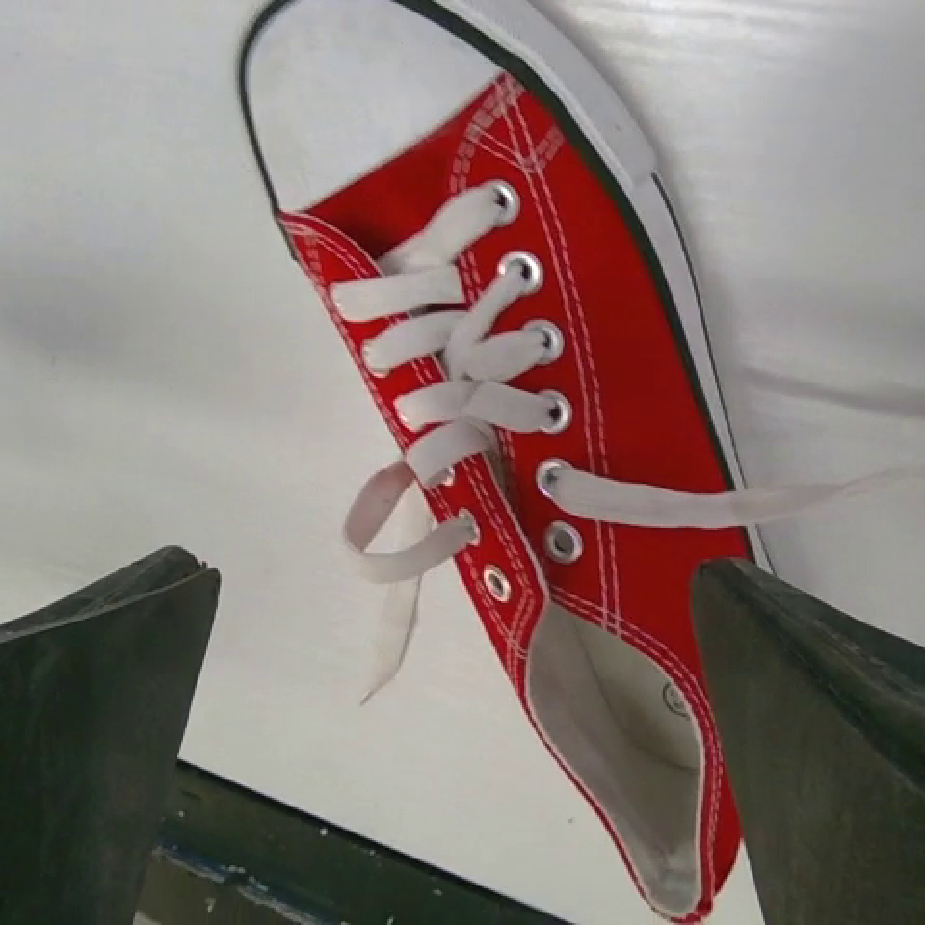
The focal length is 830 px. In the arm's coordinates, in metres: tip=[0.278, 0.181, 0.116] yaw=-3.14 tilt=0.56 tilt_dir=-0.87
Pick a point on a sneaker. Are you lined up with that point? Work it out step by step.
Sneaker: pixel (455, 149)
Where the gripper would land: (543, 439)
Error right in the picture ≈ -0.025 m
Error up in the picture ≈ 0.063 m
Picture right, in the arm's axes = (cos(yaw), sin(yaw)) = (cos(-3.14), sin(-3.14)) = (-1.000, -0.002)
Picture up, in the arm's axes = (-sin(yaw), cos(yaw)) = (0.002, -1.000)
Move = error right * picture right + error up * picture up = -0.025 * (-1.000, -0.002) + 0.063 * (0.002, -1.000) = (0.025, -0.063) m
Target = tip + move = (0.278, 0.181) + (0.025, -0.063) = (0.303, 0.118) m
Distance to move = sqrt(0.025^2 + (-0.063)^2) = 0.068 m
Lined up (within 0.02 m)? 0.068 >= 0.02, so no
